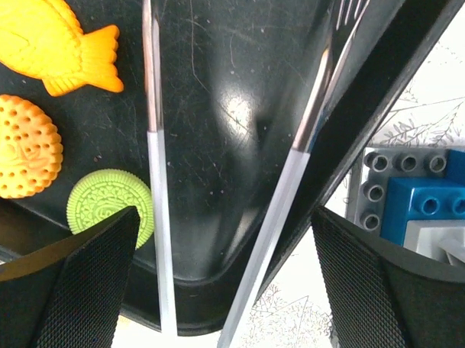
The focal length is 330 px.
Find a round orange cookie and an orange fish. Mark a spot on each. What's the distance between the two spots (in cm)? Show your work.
Round orange cookie: pixel (6, 149), depth ≈ 14.7 cm
Orange fish: pixel (26, 24), depth ≈ 13.1 cm
Difference in the image plane ≈ 5.3 cm
Depth difference = 14.7 − 13.1 = 1.6 cm
Distance = √(difference in the image plane² + depth difference²) = √(5.3² + 1.6²) = 5.5 cm
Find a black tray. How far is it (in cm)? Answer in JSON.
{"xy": [235, 25], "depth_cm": 15.5}
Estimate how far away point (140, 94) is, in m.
0.158
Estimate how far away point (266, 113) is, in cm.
16.5
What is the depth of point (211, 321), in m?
0.163
